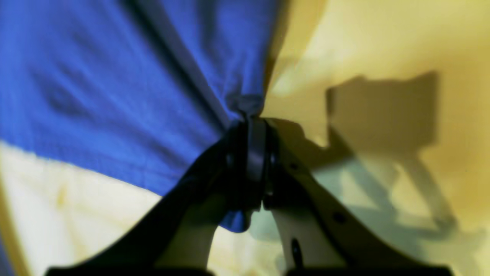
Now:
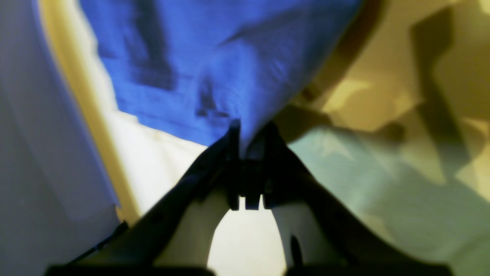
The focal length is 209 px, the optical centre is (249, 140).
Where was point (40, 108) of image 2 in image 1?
out of view
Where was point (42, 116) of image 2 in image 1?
out of view
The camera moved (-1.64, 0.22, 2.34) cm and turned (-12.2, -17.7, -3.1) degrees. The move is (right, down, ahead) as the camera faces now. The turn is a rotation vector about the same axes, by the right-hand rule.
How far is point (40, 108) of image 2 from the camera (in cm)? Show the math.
Match in image 1: out of view, so can't triangulate
Estimated depth: about 37.3 cm
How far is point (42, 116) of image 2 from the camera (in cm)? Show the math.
Match in image 1: out of view, so can't triangulate
Estimated depth: about 37.7 cm
